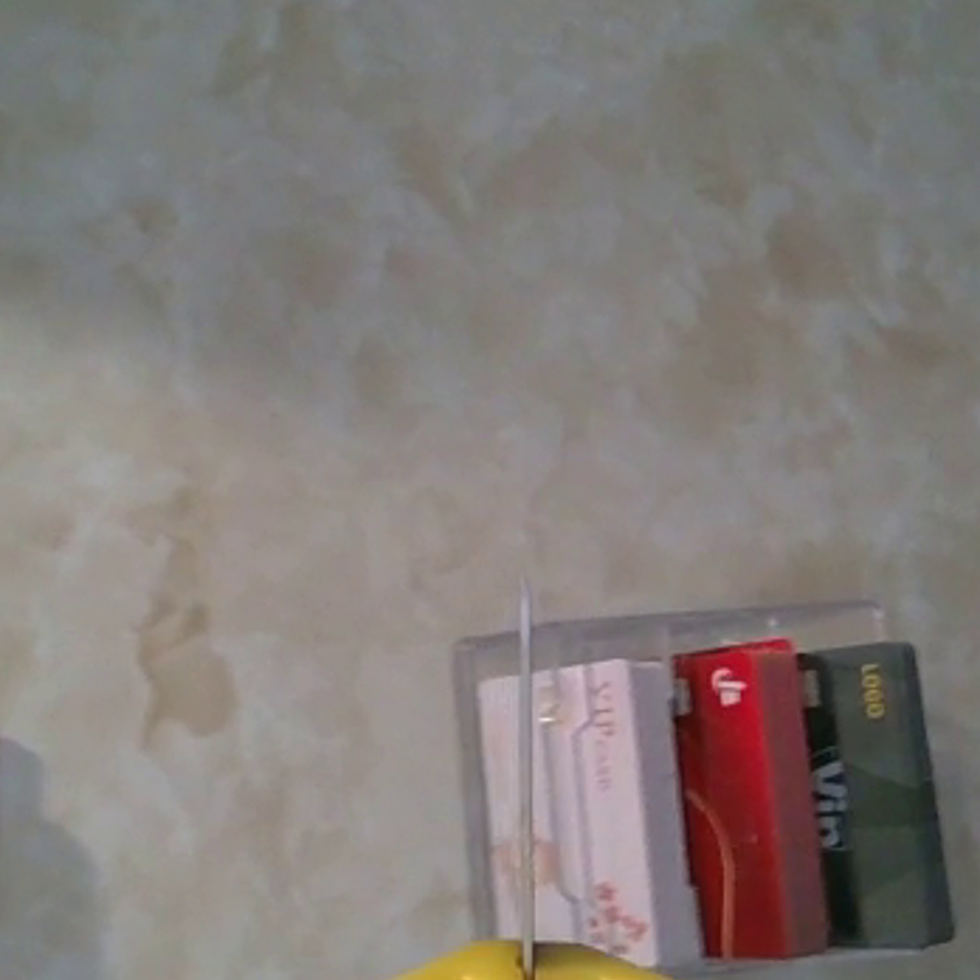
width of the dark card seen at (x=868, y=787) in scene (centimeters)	3.2
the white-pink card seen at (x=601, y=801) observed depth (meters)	0.317
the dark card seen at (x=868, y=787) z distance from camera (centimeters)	31.8
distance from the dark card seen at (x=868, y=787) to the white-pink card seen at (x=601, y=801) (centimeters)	7.7
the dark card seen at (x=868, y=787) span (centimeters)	8.5
